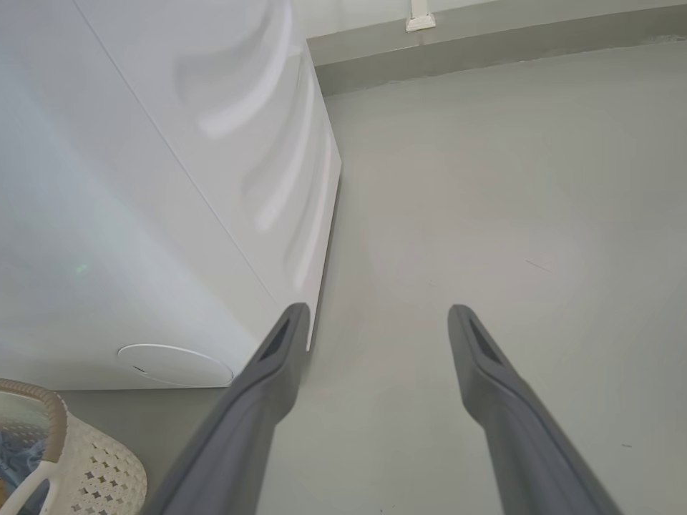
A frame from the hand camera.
Let me know the depth of point (165, 428). Tell me briefly. In this image, the depth of point (165, 428) is roughly 42.5 centimeters.
What is the distance between the camera and point (113, 423)? Tell me briefly. The range from the camera to point (113, 423) is 44.6 centimeters.
Checking: how far is point (527, 316) from my camera right now? Tell me briefly. The distance between the lens and point (527, 316) is 40.3 centimeters.
